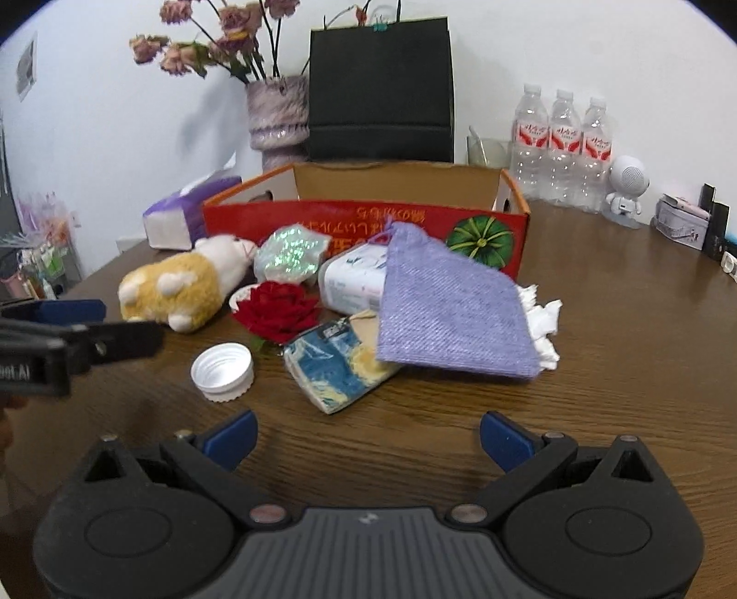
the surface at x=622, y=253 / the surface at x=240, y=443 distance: 498 millimeters.
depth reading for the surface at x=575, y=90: 426 millimeters.
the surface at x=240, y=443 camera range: 114 millimeters.
